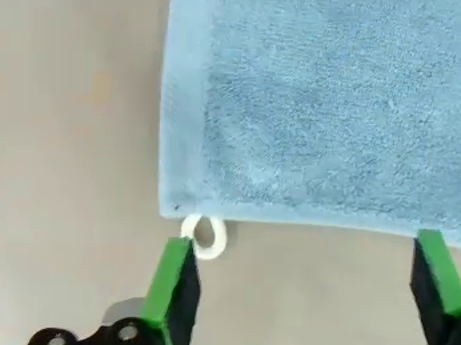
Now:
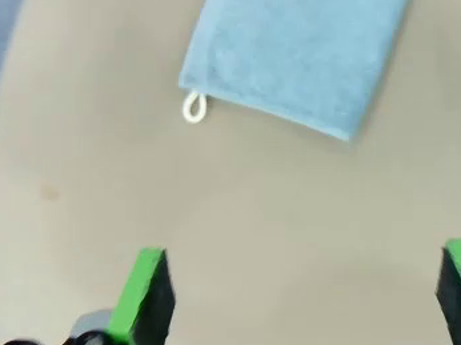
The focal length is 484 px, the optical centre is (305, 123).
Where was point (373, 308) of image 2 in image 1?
out of view
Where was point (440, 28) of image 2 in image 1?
out of view
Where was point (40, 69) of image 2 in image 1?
out of view
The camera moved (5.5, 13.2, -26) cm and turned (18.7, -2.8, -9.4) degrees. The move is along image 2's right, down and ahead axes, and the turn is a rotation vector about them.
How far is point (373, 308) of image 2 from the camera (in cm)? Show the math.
Match in image 1: out of view, so can't triangulate
Estimated depth ~ 47.6 cm
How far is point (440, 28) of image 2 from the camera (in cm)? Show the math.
Match in image 1: out of view, so can't triangulate
Estimated depth ~ 45.7 cm
